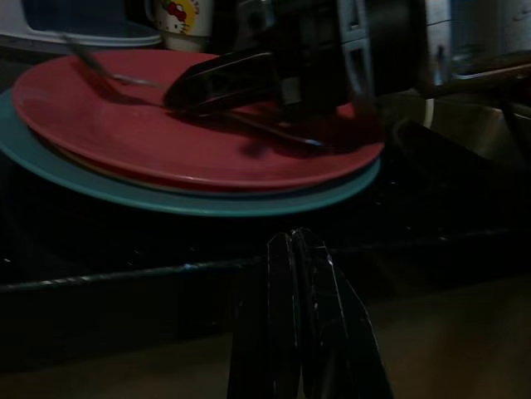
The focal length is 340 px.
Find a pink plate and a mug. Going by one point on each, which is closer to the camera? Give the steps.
Pink plate: at (65, 103), depth ≈ 18.2 cm
Mug: at (183, 21), depth ≈ 44.6 cm
Comparison: 18.2 < 44.6
Closer: pink plate
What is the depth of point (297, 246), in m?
0.09
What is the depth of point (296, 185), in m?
0.14
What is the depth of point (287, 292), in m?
0.07
